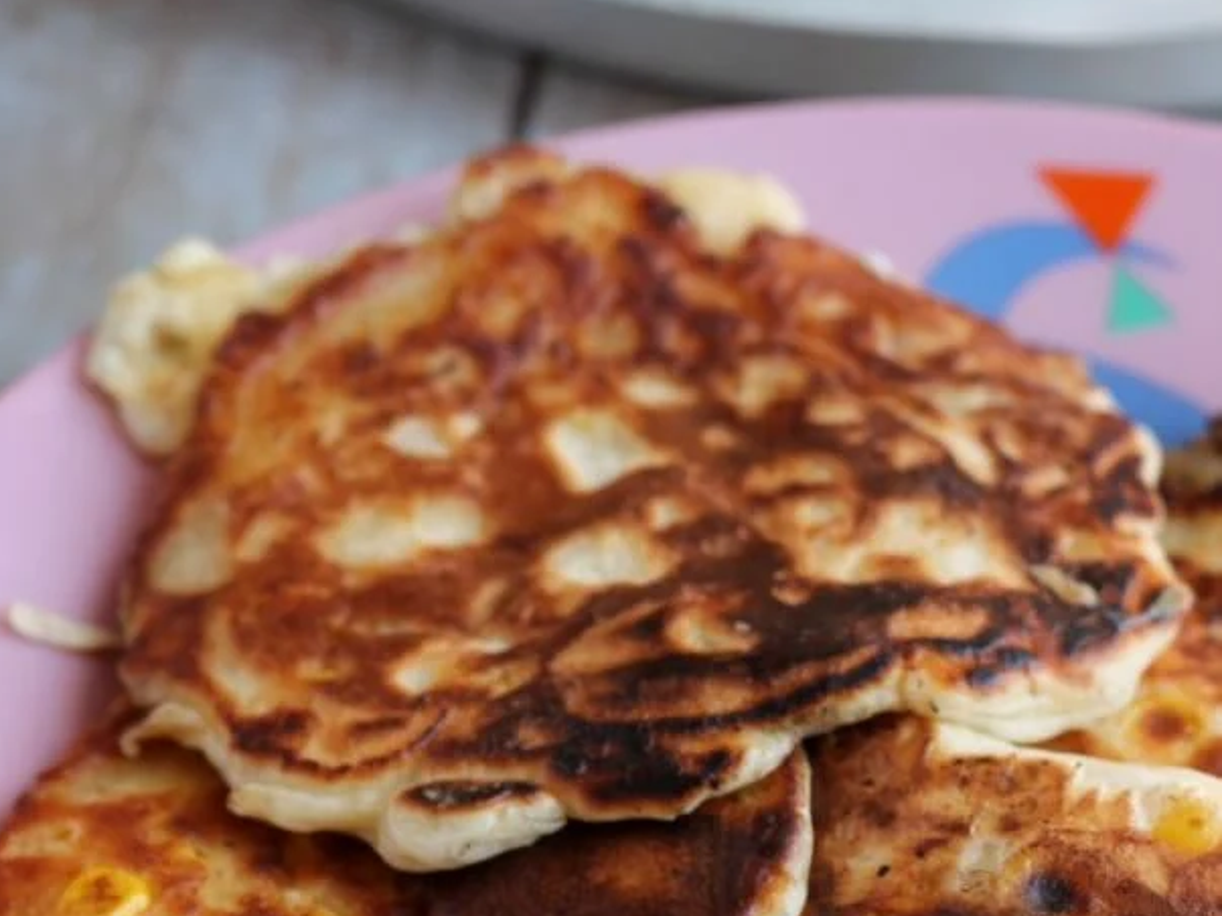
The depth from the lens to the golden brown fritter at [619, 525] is 38 cm.
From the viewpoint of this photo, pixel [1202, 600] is 38 cm away.
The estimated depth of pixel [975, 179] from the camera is 42 cm.
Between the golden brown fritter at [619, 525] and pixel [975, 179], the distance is 7 cm.
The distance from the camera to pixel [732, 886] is 35 cm.
